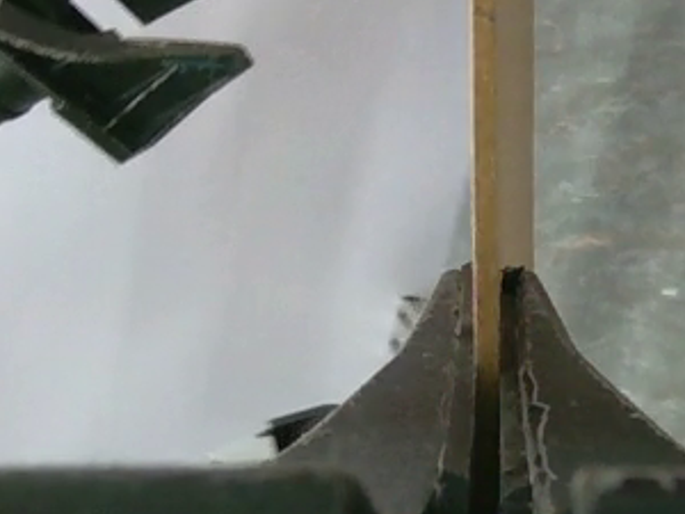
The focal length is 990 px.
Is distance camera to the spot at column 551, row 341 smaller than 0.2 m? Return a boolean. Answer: True
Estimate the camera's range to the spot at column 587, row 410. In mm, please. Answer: 89 mm, roughly.
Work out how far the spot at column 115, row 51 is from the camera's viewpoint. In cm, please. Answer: Close to 48.8 cm.
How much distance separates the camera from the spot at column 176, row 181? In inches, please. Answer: I'd say 36.0 in.
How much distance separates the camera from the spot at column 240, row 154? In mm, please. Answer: Close to 916 mm.
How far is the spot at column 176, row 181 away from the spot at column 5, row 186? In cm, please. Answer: 14.0 cm
